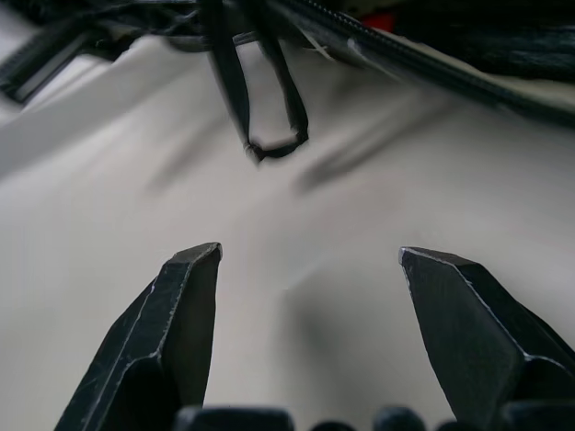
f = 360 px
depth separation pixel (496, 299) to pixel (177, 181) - 114 mm
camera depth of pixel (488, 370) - 65 mm
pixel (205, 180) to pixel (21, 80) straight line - 80 mm
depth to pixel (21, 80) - 127 mm
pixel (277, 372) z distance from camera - 114 mm
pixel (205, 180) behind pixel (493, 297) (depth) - 107 mm
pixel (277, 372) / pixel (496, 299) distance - 72 mm
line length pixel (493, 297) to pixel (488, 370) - 13 mm
